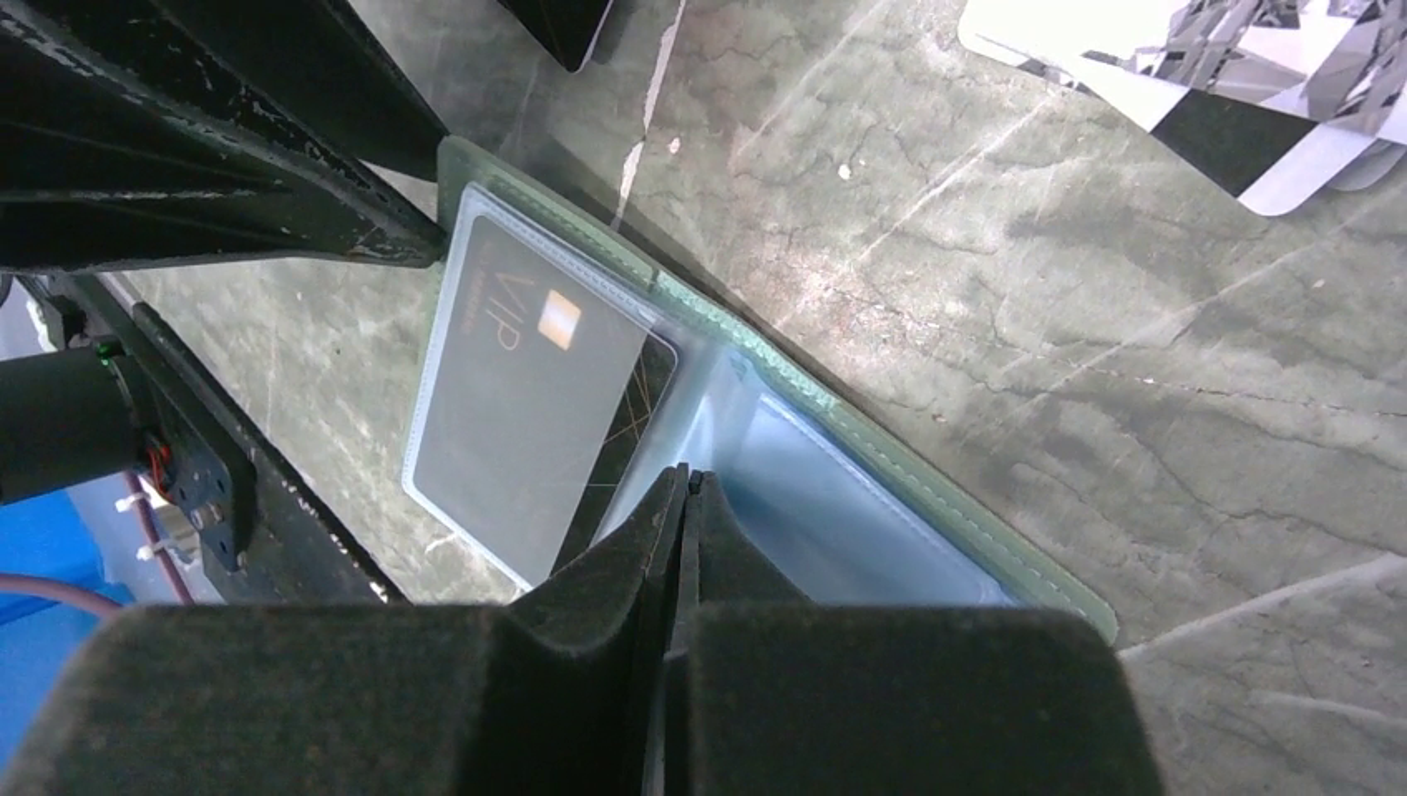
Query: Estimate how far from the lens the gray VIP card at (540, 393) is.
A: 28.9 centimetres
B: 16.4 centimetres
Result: B
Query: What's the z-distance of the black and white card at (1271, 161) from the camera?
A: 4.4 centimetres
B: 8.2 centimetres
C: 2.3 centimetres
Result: B
